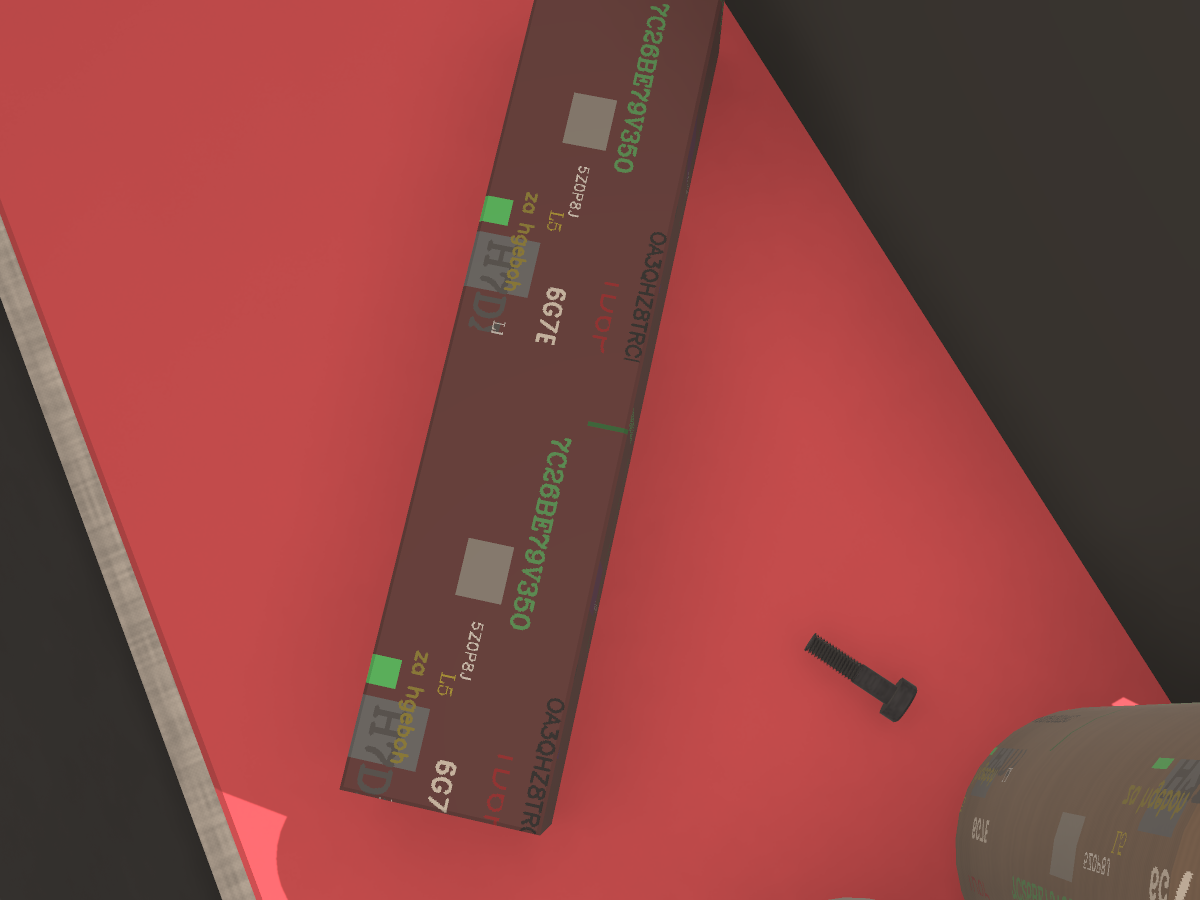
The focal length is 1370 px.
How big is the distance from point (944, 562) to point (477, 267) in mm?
126

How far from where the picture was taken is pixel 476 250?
0.297 metres

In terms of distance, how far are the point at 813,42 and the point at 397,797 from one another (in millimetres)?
185

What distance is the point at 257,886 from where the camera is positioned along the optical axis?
12.09 inches

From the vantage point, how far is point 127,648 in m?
0.917

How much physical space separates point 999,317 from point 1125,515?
0.156 feet

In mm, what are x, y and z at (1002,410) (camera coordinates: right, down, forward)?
(92, -9, 312)

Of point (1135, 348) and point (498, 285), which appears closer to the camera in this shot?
point (1135, 348)

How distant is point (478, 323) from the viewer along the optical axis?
0.964 feet

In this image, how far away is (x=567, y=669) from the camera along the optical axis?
0.914ft

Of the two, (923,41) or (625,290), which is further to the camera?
(625,290)

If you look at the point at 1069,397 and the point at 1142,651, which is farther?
the point at 1142,651

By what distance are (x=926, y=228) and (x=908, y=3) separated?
60 millimetres

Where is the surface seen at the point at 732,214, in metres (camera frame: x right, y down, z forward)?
(0.032, -0.057, 0.334)

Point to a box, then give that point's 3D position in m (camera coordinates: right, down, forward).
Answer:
(537, 414), at (-0.013, -0.007, 0.289)

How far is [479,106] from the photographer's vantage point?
13.47 inches

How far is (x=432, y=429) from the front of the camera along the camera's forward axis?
290 mm

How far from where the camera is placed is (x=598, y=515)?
0.934 feet
